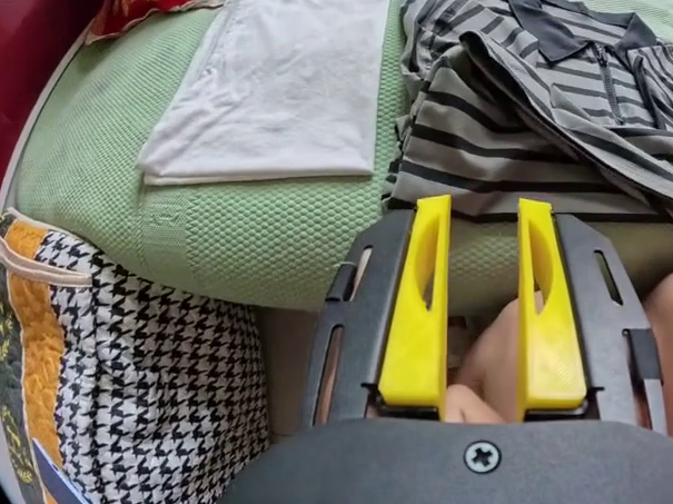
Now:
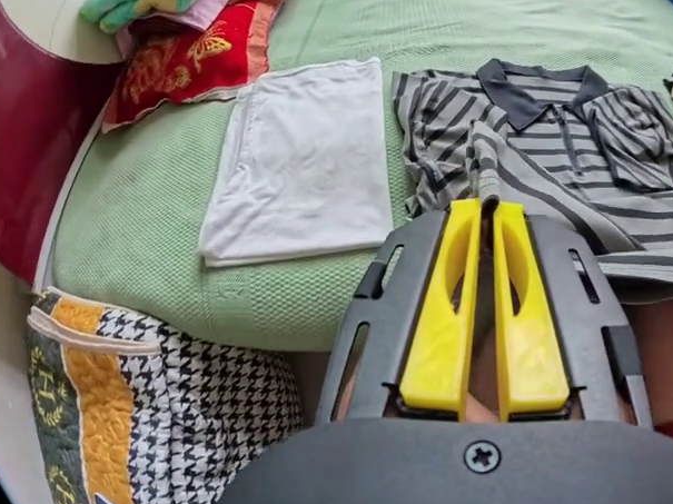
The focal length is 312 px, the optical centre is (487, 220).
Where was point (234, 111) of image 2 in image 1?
[218, 16]
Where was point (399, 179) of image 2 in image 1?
[393, 95]
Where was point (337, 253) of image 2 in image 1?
[297, 178]
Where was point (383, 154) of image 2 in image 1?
[377, 63]
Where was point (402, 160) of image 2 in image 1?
[399, 71]
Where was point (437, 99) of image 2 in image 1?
[455, 12]
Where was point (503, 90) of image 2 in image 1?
[536, 18]
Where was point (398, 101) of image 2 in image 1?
[407, 8]
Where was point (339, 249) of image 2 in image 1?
[301, 174]
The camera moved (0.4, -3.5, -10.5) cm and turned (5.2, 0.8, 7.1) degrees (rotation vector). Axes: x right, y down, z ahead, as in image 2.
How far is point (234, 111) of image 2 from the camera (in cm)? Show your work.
Match in image 1: (218, 16)
Lens distortion: too large to triangulate
Depth: about 42.5 cm
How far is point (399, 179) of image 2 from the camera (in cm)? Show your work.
Match in image 1: (393, 95)
Lens distortion: too large to triangulate
Depth: about 42.9 cm
